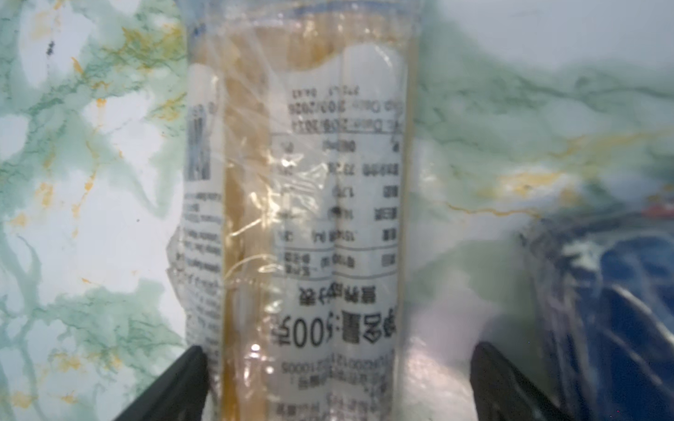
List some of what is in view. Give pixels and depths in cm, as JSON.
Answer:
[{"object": "text-covered bag", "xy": [303, 202], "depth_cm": 8.3}]

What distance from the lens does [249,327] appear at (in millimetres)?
91

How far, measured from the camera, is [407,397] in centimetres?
11.5

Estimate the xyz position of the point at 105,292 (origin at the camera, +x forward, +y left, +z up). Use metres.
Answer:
(0.168, 0.122, -0.040)

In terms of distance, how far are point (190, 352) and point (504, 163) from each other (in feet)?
0.341

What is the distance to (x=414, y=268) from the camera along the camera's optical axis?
0.105m

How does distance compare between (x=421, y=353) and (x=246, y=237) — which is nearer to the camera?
(x=246, y=237)

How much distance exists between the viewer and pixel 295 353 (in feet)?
0.289

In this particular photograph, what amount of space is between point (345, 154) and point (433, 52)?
0.043 m

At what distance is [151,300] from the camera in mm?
155

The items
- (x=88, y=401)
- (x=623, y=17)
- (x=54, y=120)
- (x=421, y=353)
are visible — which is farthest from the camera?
(x=88, y=401)

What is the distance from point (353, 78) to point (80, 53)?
15.1 centimetres

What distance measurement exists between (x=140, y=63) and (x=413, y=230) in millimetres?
133

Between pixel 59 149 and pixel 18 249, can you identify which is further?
pixel 18 249

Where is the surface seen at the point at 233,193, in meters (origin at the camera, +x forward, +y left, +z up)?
(0.088, 0.029, 0.005)

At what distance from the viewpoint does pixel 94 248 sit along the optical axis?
16.5 cm

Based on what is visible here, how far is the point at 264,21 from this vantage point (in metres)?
0.079

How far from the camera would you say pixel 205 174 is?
3.58 inches
